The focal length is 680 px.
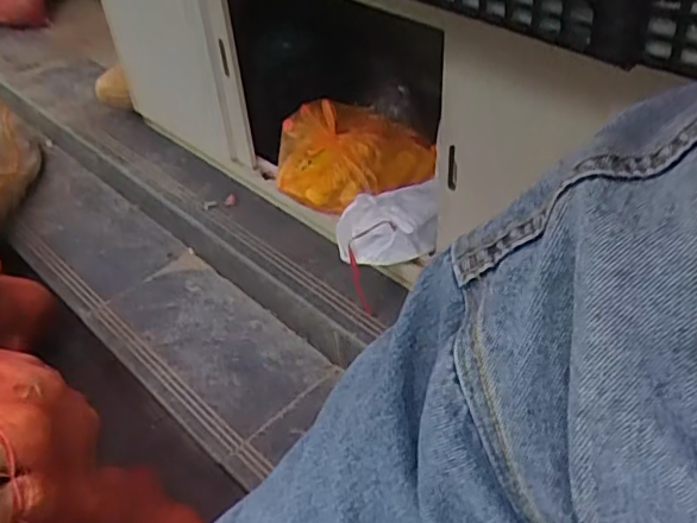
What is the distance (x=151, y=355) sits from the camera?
1675 mm

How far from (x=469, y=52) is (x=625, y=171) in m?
0.98

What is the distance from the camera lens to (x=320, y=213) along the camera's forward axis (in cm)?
166.3

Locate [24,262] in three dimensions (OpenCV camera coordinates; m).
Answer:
(-0.871, 0.002, 1.834)

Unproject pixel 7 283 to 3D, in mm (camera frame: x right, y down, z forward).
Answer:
(-836, 54, 1674)

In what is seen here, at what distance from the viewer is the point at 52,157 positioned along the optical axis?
6.610 ft

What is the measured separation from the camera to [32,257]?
185.2 cm

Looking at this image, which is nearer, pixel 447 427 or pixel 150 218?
pixel 447 427

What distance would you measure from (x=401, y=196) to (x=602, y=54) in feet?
2.77

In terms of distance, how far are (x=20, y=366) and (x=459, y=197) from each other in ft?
2.80

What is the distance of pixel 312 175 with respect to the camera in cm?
175.0

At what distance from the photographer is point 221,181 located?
2055 mm

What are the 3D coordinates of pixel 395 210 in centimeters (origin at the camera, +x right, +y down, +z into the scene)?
(10.3, -11.1, 150.1)

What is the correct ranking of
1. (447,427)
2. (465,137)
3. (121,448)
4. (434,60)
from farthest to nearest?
(434,60)
(121,448)
(465,137)
(447,427)

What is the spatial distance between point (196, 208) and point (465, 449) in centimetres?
158.4

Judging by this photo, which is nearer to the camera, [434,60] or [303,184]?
[303,184]

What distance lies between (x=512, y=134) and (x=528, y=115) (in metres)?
0.05

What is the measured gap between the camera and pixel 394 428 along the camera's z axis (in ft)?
0.81

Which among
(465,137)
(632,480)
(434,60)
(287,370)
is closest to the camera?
(632,480)

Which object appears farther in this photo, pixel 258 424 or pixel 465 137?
pixel 258 424

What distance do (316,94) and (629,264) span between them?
5.638 ft

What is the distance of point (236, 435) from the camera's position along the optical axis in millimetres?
1513

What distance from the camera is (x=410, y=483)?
0.24 m
